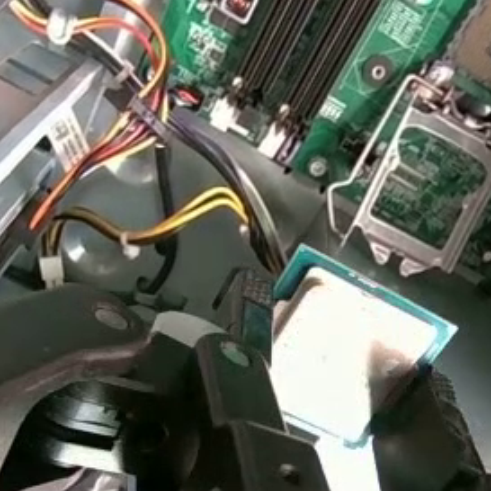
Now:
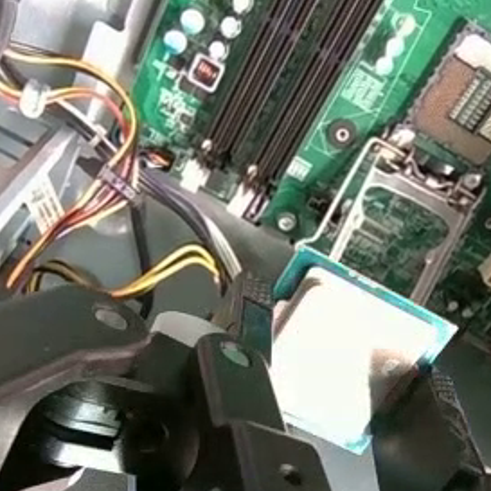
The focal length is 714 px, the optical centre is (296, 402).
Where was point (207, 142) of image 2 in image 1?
[238, 80]
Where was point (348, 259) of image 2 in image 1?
[380, 209]
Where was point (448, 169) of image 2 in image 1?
[487, 110]
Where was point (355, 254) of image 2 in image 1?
[388, 202]
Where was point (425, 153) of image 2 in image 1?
[464, 92]
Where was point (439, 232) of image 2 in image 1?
[475, 178]
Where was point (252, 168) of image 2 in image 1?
[284, 107]
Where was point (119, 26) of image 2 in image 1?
out of view
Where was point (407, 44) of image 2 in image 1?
out of view
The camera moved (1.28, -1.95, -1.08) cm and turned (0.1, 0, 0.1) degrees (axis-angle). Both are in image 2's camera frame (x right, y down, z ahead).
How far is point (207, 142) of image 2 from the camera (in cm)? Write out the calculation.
Match in image 1: (238, 80)
Lens distortion: small
With the camera's turn undone = (238, 80) rotated by (-0.1, 0, -0.1) degrees = (237, 82)
Parallax in y = 82 − 142 = -60 px
Pixels from centre = 82 − 402 = -320 px
Depth = (focal length × move down − pixels from centre × move ahead) / parallax = (714 × (-1.95) − (-320) × (-1.08)) / (-60) = (-1392.3 − 345.6) / (-60) = -1737.9 / (-60) = 29.0 cm
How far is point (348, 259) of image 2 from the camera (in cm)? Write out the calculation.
Match in image 1: (380, 209)
Lens distortion: small
With the camera's turn undone = (380, 209) rotated by (-0.1, 0, -0.1) degrees = (380, 210)
Parallax in y = 210 − 259 = -49 px
Pixels from centre = 210 − 402 = -192 px
Depth = (focal length × move down − pixels from centre × move ahead) / parallax = (714 × (-1.95) − (-192) × (-1.08)) / (-49) = (-1392.3 − 207.36) / (-49) = -1599.66 / (-49) = 32.6 cm
